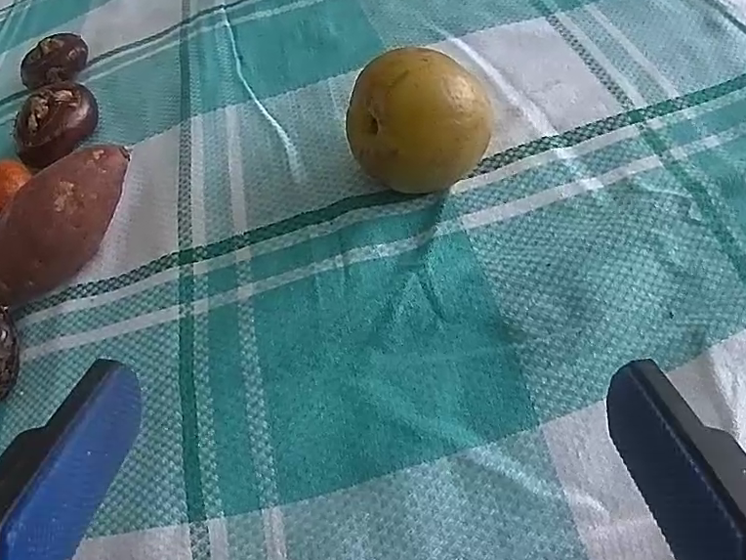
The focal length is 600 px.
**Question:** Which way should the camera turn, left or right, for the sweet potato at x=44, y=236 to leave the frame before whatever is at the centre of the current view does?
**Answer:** right

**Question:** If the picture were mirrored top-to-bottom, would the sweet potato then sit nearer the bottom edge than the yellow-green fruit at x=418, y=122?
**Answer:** no

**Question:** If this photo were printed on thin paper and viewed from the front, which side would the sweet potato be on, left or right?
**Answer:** left

